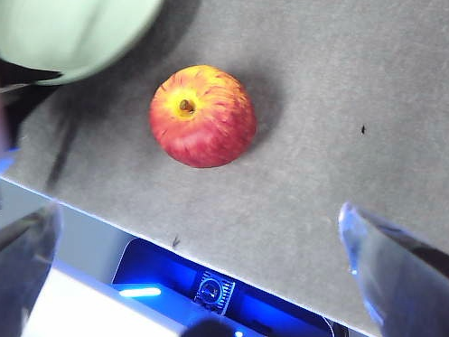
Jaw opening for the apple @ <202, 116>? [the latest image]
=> Approximately 0.069m.
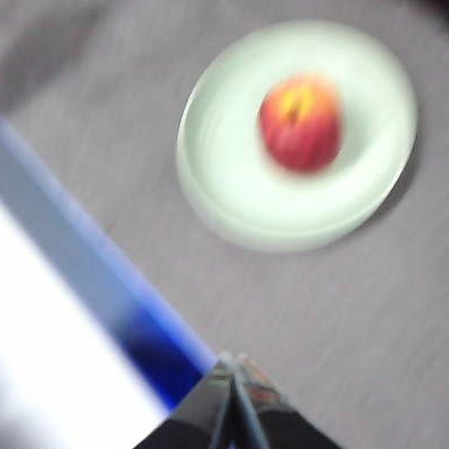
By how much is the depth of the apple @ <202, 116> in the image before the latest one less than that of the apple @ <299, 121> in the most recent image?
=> 0.136m.
